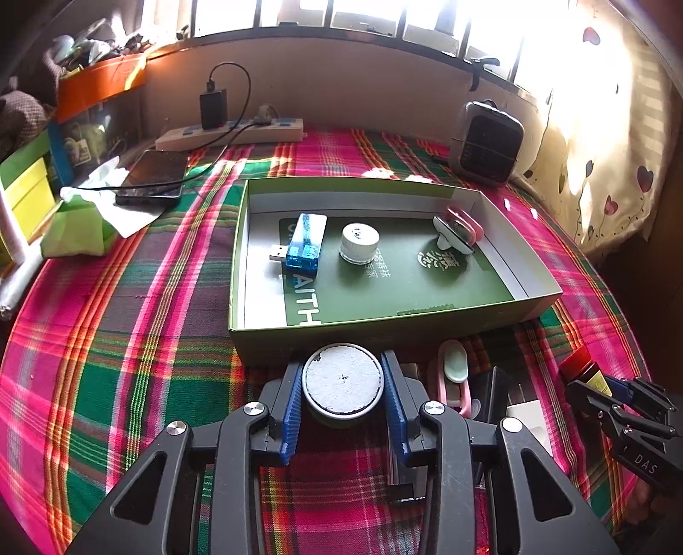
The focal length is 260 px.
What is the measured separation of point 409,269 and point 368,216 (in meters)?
0.071

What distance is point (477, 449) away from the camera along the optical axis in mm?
62

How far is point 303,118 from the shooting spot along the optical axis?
447mm

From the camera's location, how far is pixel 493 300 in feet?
0.622

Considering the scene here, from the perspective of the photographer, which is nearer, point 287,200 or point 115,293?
point 115,293

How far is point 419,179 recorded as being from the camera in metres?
0.327

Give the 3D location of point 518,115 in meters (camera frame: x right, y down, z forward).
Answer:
(0.425, -0.417, 0.416)

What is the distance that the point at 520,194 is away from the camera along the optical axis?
1.311 feet

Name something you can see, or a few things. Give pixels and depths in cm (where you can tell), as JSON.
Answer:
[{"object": "power strip", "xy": [230, 132], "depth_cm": 33.5}, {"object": "charging phone", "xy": [154, 177], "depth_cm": 22.3}, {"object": "barred window", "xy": [341, 16]}, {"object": "plaid cloth", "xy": [127, 341], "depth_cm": 12.6}]

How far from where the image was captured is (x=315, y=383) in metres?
0.101

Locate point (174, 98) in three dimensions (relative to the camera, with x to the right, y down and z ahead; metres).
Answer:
(-0.352, -0.405, 0.360)

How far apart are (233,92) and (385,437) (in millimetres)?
588

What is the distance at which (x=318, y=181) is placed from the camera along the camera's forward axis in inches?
8.36

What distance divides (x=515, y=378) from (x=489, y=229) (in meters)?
0.165

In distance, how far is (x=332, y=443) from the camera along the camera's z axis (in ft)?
0.370

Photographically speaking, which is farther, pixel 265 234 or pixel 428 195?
pixel 428 195

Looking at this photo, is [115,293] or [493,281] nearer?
[115,293]

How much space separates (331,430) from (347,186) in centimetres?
19.2
